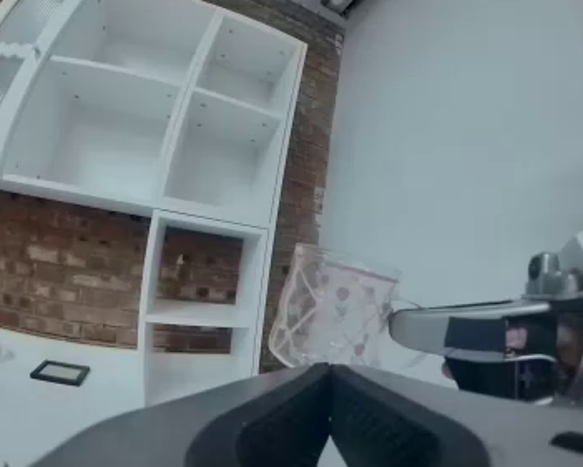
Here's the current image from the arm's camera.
### Give me the depth of the cup at <334, 309>. (Unit: m) No need to be exact.
Its depth is about 0.16 m.

### Give me the depth of point <132, 225>. (Unit: m) No need to be exact.
Its depth is about 0.80 m.

### Give me the depth of point <288, 135>. (Unit: m) No need to be exact.
Its depth is about 0.72 m.

